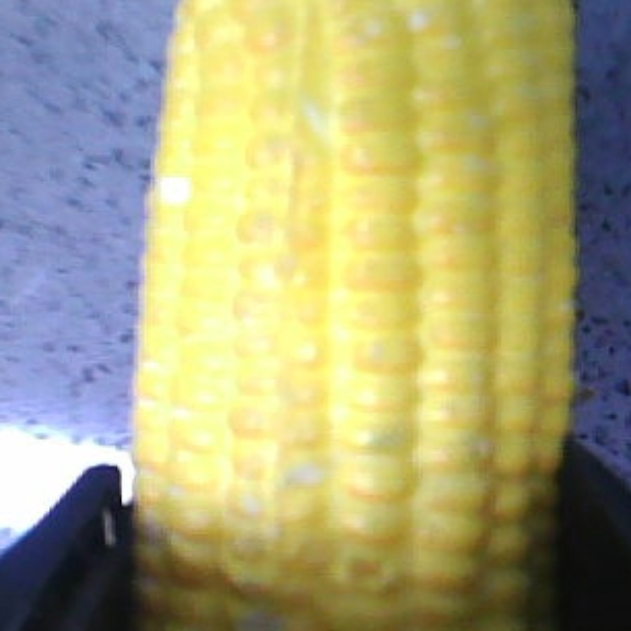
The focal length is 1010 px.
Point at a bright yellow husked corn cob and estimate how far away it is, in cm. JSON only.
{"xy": [353, 378], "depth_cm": 9.4}
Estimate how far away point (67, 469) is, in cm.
20.0
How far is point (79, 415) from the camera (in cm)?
20.0
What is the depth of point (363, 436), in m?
0.093
